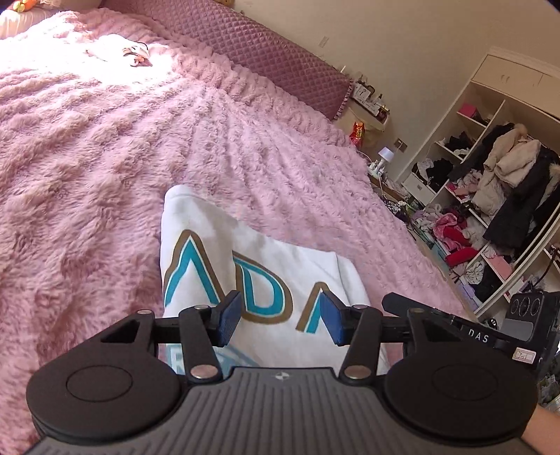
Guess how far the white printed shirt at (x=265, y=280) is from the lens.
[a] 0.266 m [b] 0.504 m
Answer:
a
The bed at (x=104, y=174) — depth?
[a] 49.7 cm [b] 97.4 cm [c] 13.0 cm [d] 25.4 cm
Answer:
d
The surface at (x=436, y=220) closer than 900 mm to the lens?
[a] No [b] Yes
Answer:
a
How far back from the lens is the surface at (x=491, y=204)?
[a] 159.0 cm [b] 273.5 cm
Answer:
a
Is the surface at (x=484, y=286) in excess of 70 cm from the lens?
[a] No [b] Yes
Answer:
b
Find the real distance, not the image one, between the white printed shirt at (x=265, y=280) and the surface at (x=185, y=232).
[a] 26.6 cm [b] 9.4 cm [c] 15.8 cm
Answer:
b
